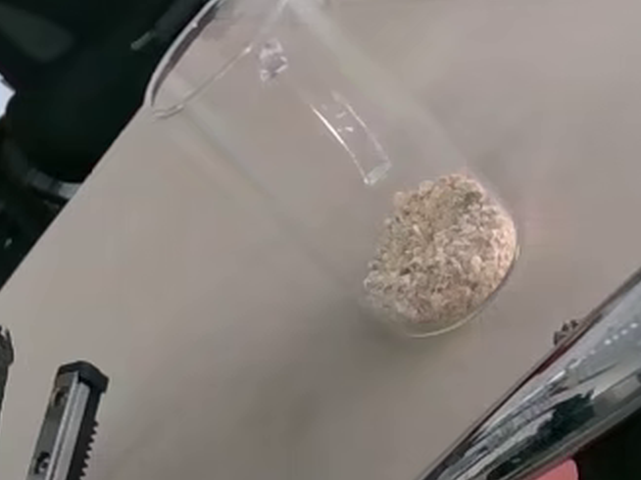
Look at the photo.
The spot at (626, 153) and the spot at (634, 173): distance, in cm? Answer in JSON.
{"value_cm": 1.1}
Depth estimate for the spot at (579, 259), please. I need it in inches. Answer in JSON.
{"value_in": 9.9}
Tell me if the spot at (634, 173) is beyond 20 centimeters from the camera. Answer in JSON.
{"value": true}
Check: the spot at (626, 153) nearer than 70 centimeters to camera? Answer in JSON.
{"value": true}
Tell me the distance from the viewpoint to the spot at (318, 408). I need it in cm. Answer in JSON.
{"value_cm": 29.5}
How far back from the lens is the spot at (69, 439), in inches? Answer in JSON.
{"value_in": 7.3}
